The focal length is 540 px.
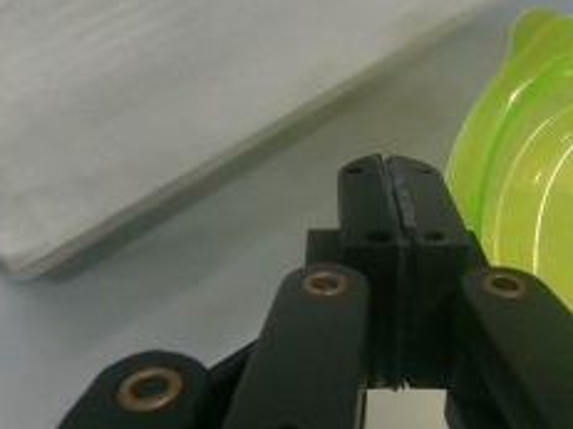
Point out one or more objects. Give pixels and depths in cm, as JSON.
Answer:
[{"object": "white panel", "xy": [145, 40], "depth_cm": 14.9}]

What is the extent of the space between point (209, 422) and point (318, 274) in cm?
2.8

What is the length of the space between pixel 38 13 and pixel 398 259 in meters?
0.12

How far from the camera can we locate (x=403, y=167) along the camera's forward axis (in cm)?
11.8

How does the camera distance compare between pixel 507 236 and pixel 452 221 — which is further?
pixel 507 236

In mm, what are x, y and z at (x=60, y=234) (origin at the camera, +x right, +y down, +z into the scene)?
(-53, 5, 134)

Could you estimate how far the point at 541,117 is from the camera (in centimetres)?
14.4

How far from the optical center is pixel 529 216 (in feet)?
0.47

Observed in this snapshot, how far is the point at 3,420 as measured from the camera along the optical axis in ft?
0.44

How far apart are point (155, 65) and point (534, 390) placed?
12.5 centimetres

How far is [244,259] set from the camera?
0.15 meters

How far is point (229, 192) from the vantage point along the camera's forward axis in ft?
0.50

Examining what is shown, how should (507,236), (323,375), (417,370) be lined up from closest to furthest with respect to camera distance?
(323,375), (417,370), (507,236)

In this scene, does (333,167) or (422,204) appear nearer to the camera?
(422,204)

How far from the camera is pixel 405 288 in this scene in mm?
85

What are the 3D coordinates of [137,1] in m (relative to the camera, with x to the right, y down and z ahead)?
(-0.040, -0.058, 0.153)

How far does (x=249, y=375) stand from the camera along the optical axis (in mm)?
62

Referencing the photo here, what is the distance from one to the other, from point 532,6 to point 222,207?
12.7cm
